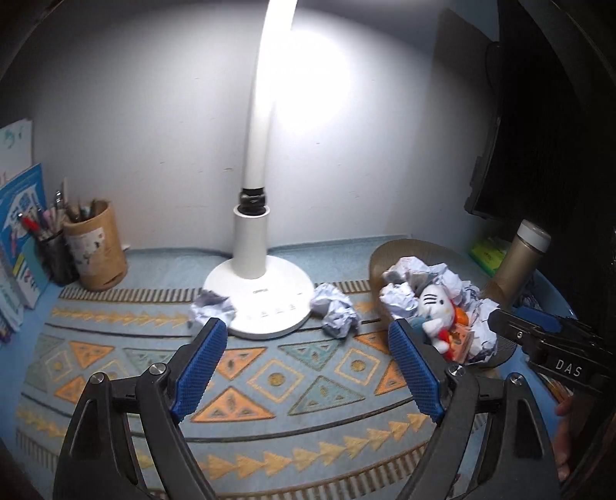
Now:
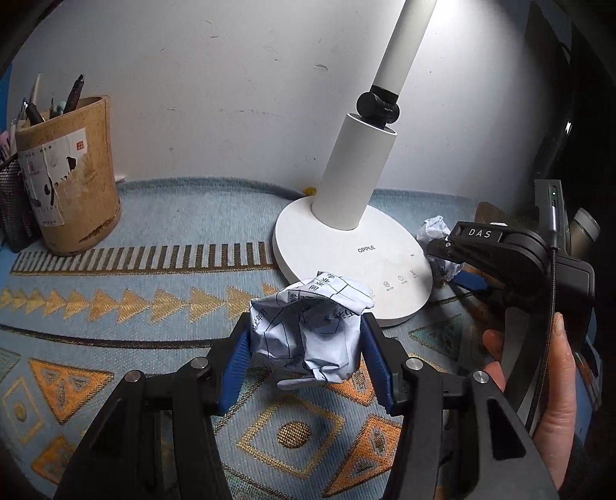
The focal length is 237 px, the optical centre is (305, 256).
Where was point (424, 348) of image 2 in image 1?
[288, 357]
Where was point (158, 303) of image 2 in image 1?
[141, 317]
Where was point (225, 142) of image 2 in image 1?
[183, 226]
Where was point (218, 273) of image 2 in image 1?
[173, 305]
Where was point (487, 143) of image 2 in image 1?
[407, 182]
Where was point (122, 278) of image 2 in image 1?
[125, 305]
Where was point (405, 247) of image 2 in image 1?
[297, 288]
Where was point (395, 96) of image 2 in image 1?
[260, 189]
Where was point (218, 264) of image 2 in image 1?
[174, 299]
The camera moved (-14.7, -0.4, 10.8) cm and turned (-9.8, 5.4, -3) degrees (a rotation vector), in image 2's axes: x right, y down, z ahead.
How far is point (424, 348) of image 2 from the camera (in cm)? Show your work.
In image 1: (288, 357)
Lens distortion: too large to triangulate
Estimated depth ≈ 16.5 cm
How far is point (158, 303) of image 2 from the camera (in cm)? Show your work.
In image 1: (141, 317)
Lens distortion: too large to triangulate
Estimated depth ≈ 13.7 cm
